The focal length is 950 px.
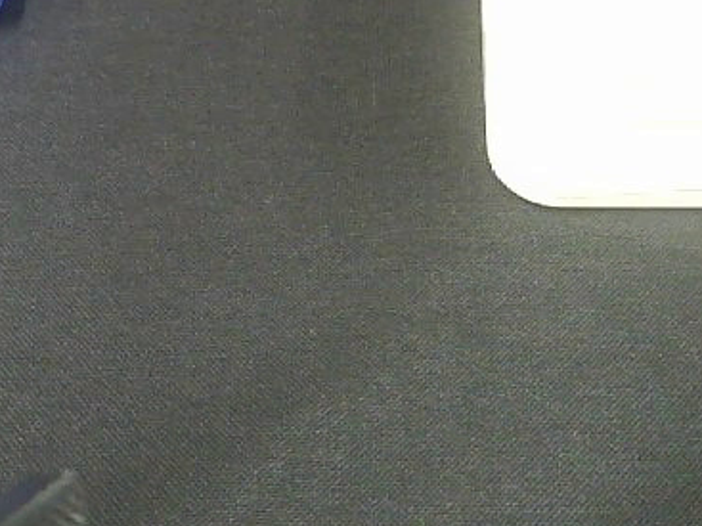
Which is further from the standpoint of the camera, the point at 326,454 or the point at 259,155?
the point at 259,155

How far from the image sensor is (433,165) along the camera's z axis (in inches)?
16.47

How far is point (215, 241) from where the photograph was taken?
1.323ft

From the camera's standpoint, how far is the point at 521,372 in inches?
14.15

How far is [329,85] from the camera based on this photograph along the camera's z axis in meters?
0.45

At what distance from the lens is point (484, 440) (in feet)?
1.13

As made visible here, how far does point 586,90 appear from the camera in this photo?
13.15 inches

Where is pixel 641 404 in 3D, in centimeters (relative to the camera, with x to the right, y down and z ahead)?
(10.8, 5.3, 34.8)

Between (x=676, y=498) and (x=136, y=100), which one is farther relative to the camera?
(x=136, y=100)

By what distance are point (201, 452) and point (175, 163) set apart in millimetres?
137

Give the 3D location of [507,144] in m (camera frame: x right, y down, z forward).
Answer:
(0.063, -0.048, 0.380)

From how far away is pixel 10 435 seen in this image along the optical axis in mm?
361

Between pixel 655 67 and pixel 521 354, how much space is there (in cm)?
11.7

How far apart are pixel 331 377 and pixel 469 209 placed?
0.10 meters

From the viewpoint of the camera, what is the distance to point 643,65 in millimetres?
319

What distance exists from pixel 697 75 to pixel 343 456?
0.18 m

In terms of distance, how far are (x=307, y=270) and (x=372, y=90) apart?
3.99 inches

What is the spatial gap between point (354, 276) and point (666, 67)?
0.477ft

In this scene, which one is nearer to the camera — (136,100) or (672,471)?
(672,471)

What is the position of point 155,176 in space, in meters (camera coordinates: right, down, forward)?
(-0.083, -0.037, 0.424)

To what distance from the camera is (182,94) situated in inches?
17.72
